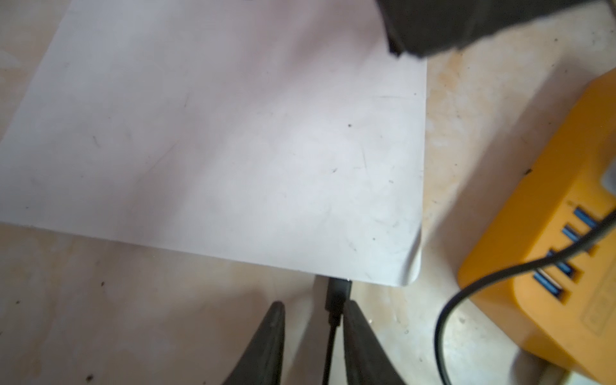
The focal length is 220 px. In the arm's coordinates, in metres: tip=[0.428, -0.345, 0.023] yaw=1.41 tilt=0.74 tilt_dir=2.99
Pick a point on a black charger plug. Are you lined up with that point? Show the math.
Black charger plug: at (338, 294)
Where the gripper would land if lowered vertically: (310, 307)
Error right in the picture ≈ 0.013 m
Error up in the picture ≈ 0.007 m
Picture right, in the arm's axes = (cos(yaw), sin(yaw)) = (cos(1.41), sin(1.41)) = (0.160, 0.987)
Picture up, in the arm's axes = (-sin(yaw), cos(yaw)) = (-0.987, 0.160)
Move = error right × picture right + error up × picture up = 0.013 × (0.160, 0.987) + 0.007 × (-0.987, 0.160) = (-0.005, 0.014) m
Target = tip + move = (0.428, -0.345) + (-0.005, 0.014) = (0.423, -0.331) m
Distance to move = √((-0.005)² + 0.014²) = 0.015 m
Lined up (within 0.02 m)? 0.015 < 0.02, so yes
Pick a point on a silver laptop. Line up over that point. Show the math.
Silver laptop: at (232, 149)
Where the gripper would land if lowered vertically: (310, 307)
Error right in the picture ≈ -0.038 m
Error up in the picture ≈ 0.070 m
Picture right, in the arm's axes = (cos(yaw), sin(yaw)) = (cos(1.41), sin(1.41)) = (0.160, 0.987)
Picture up, in the arm's axes = (-sin(yaw), cos(yaw)) = (-0.987, 0.160)
Move = error right × picture right + error up × picture up = -0.038 × (0.160, 0.987) + 0.070 × (-0.987, 0.160) = (-0.075, -0.026) m
Target = tip + move = (0.428, -0.345) + (-0.075, -0.026) = (0.353, -0.371) m
Distance to move = √((-0.075)² + (-0.026)²) = 0.079 m
Lined up before moving (within 0.02 m)? 0.079 ≥ 0.02, so no
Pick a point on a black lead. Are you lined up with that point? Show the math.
Black lead: at (502, 274)
Where the gripper would land if lowered vertically: (310, 307)
Error right in the picture ≈ 0.070 m
Error up in the picture ≈ 0.016 m
Picture right, in the arm's axes = (cos(yaw), sin(yaw)) = (cos(1.41), sin(1.41)) = (0.160, 0.987)
Picture up, in the arm's axes = (-sin(yaw), cos(yaw)) = (-0.987, 0.160)
Move = error right × picture right + error up × picture up = 0.070 × (0.160, 0.987) + 0.016 × (-0.987, 0.160) = (-0.005, 0.072) m
Target = tip + move = (0.428, -0.345) + (-0.005, 0.072) = (0.423, -0.273) m
Distance to move = √((-0.005)² + 0.072²) = 0.072 m
Lined up (within 0.02 m)? 0.072 ≥ 0.02, so no
